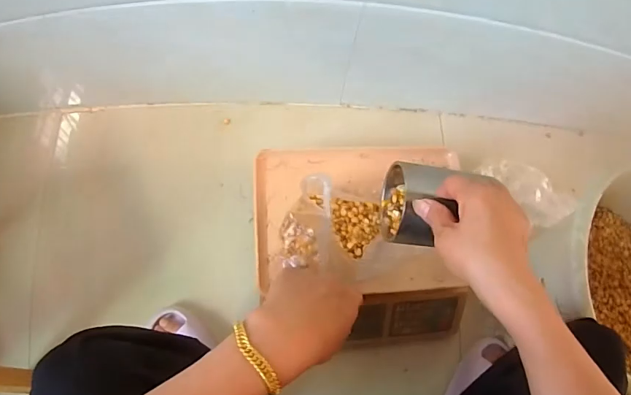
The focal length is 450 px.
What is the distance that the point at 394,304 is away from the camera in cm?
68.0

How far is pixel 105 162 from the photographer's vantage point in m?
0.800

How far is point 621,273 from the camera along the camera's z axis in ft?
2.073

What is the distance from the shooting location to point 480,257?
332mm

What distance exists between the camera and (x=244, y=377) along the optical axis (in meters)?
0.281

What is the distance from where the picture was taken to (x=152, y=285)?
2.438 feet

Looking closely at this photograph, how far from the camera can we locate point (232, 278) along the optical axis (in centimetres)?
76.5

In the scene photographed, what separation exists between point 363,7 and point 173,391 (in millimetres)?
552

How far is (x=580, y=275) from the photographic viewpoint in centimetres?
47.6

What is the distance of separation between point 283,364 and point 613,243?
24.60 inches

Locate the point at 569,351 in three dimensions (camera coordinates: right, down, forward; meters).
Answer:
(0.199, 0.116, 0.297)

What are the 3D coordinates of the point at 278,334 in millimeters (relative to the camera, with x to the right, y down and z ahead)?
(-26, 95, 304)

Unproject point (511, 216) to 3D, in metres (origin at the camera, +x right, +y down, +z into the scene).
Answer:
(0.161, 0.013, 0.347)

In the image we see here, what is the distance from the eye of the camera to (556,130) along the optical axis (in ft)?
3.034
